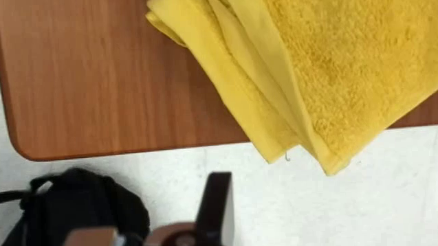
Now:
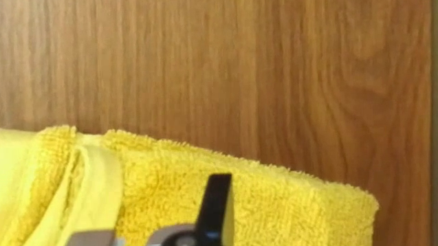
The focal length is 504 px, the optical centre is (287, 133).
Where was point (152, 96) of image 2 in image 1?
out of view
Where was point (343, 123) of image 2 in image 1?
out of view
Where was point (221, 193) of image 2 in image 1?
on the gripper
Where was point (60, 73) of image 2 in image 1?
out of view
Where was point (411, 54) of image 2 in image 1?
out of view
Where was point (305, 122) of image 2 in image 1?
out of view
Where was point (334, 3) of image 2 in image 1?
out of view
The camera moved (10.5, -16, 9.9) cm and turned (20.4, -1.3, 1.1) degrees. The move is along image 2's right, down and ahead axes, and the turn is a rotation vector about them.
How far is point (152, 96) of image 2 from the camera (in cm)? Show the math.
Same point in image 1: out of view, so can't triangulate
Estimated depth: about 24.5 cm
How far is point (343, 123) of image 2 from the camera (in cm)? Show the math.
Same point in image 1: out of view, so can't triangulate
Estimated depth: about 27.9 cm
